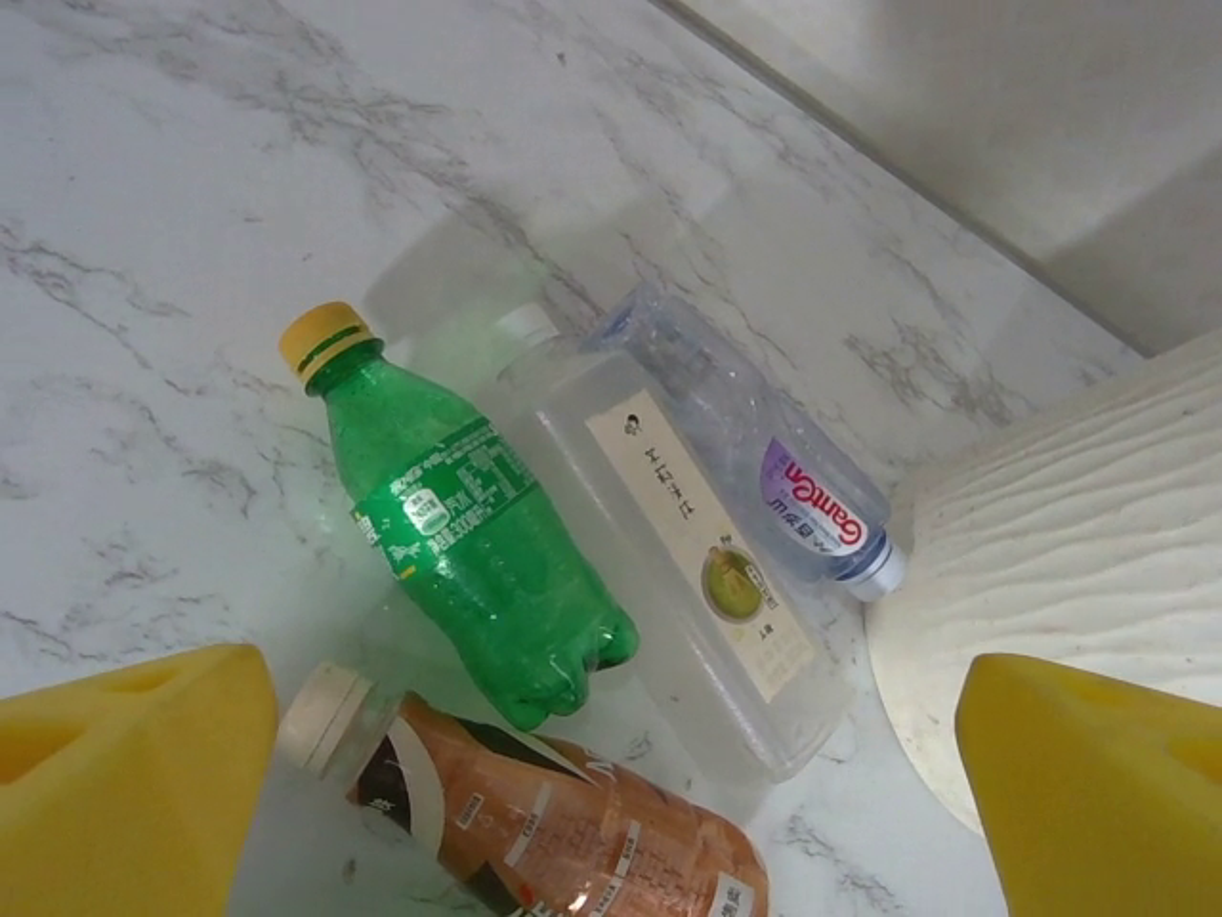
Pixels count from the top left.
If a scanner read the photo column by column starting from the right, which would it reach first: the purple-labelled bottle @ (802, 480) or the copper-labelled bottle @ (556, 824)?
Answer:
The purple-labelled bottle
If a sideways scanning beam hits the purple-labelled bottle @ (802, 480) after the yellow-capped green bottle @ (468, 526), is it travelling toward the left or right?
Answer:
Right
Going from the bottom of the image toward the top, which do you get to later: the copper-labelled bottle @ (556, 824) or the yellow-capped green bottle @ (468, 526)?
Answer:
The yellow-capped green bottle
